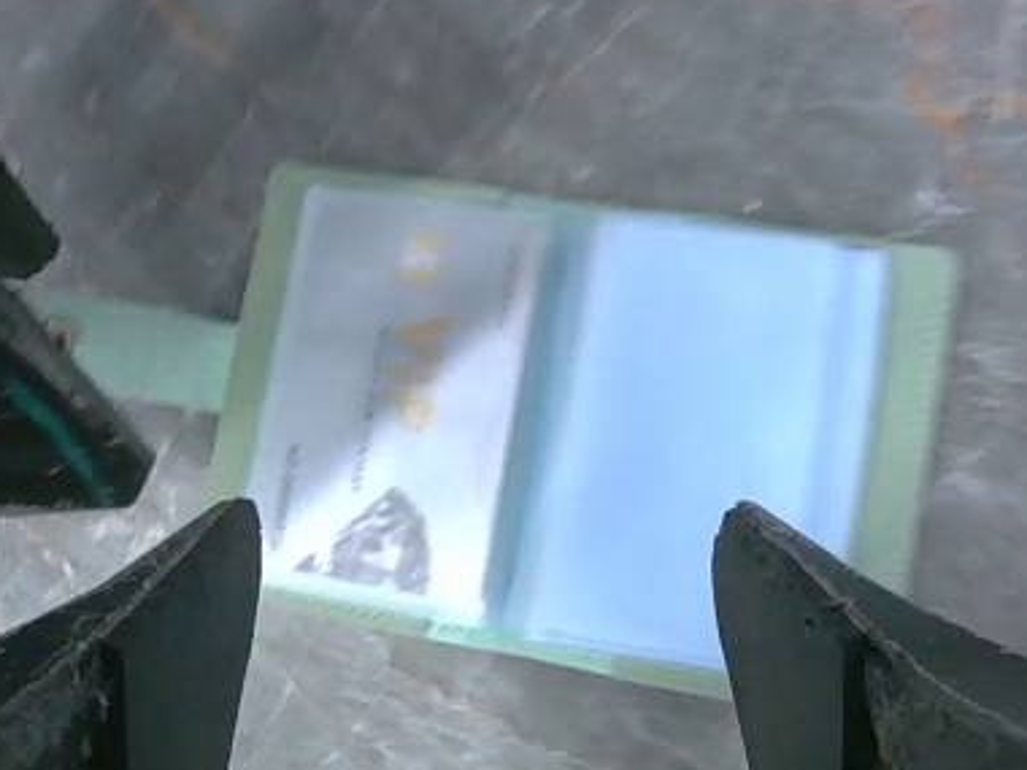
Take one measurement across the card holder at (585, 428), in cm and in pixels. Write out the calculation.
Actual span ≈ 10.4 cm
Edge pixels: (449, 642), (508, 195)
Span in pixels = √((508 - 449)² + (642 - 195)²) = 451 px
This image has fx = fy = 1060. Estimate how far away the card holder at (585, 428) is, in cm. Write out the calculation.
Distance from the camera = focal length × actual span / span in pixels = 1060 × 10.4 / 451 = 24.4 cm
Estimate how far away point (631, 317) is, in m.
0.23
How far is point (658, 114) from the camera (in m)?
0.25
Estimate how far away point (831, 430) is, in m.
0.23
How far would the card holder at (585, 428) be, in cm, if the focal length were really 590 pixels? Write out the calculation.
Distance from the camera = focal length × actual span / span in pixels = 590 × 10.4 / 451 = 13.6 cm
